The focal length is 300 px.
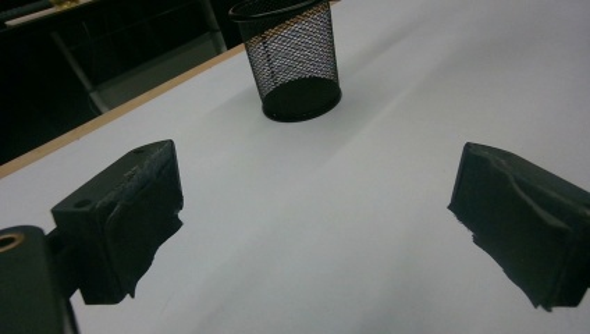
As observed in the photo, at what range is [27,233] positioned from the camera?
5.9 centimetres

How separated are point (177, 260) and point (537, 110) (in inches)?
11.27

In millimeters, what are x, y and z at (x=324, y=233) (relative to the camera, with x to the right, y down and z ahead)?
(18, 40, 185)

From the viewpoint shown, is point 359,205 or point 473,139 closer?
point 359,205

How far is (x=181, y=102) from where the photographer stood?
0.386 meters

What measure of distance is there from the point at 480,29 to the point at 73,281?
456 millimetres

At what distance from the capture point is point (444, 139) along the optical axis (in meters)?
0.228

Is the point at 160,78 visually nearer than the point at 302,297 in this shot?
No

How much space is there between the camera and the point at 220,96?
0.374 meters

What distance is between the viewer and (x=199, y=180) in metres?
0.251

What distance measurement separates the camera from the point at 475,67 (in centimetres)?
30.2

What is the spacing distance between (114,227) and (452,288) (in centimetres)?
14.7

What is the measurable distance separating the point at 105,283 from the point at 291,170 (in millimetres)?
180

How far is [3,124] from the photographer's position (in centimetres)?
127.2

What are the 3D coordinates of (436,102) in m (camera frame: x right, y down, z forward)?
(0.126, -0.058, 0.270)

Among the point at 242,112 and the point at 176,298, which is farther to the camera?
the point at 242,112

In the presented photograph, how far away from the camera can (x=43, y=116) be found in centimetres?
134.1

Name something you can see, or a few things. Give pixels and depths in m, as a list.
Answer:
- cup (299, 63): 0.257 m
